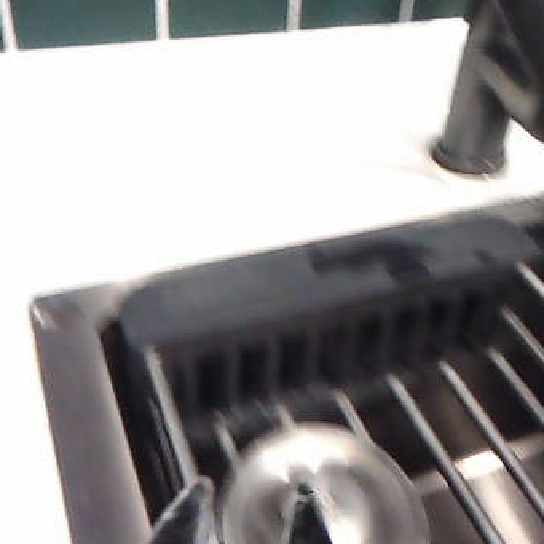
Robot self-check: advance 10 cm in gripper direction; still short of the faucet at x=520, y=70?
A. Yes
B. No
A
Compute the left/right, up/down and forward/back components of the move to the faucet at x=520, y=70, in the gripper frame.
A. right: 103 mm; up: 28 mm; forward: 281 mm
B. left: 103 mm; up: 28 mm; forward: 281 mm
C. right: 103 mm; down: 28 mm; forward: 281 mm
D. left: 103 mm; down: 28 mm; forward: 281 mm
C
